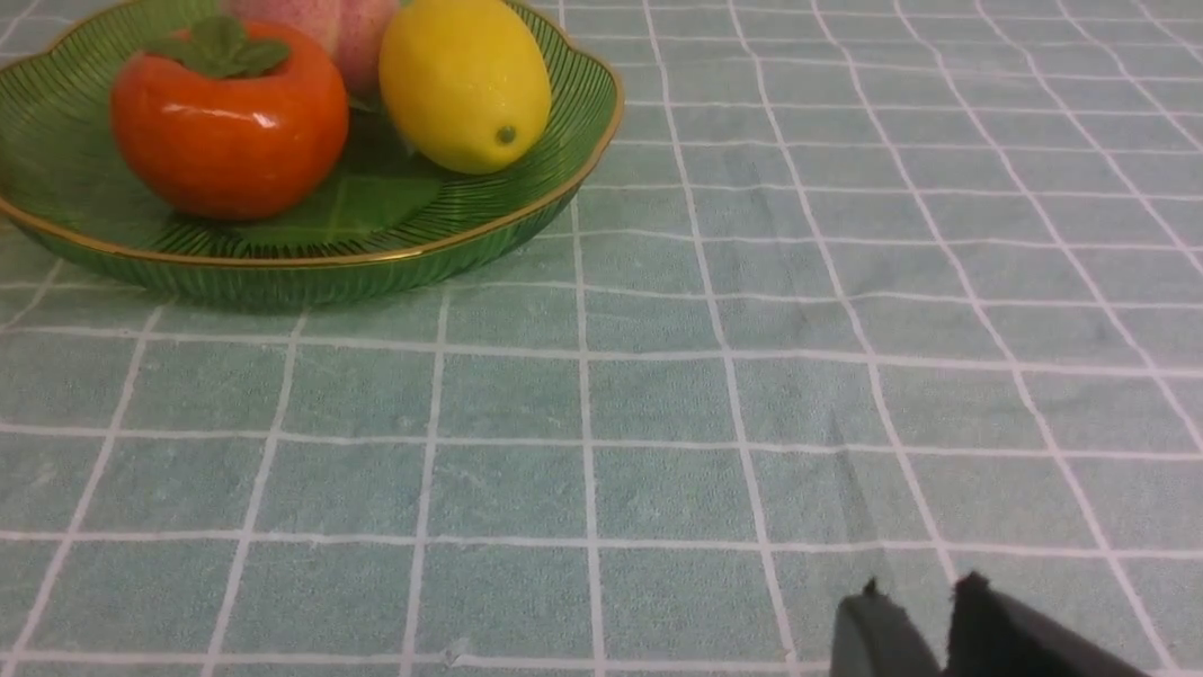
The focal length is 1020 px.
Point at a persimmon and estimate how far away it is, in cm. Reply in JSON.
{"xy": [226, 97], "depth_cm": 35.8}
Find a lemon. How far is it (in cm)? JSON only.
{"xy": [462, 60], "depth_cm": 38.6}
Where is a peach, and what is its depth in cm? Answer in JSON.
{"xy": [352, 46], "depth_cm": 42.4}
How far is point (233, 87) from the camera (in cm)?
35.9
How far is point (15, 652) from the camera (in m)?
0.25
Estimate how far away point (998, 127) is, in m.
0.47
